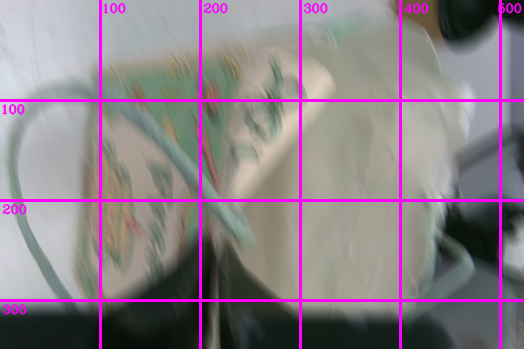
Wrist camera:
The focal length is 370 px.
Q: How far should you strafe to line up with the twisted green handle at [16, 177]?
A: Left 7 inches
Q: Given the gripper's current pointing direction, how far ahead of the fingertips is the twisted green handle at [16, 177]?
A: 6 inches
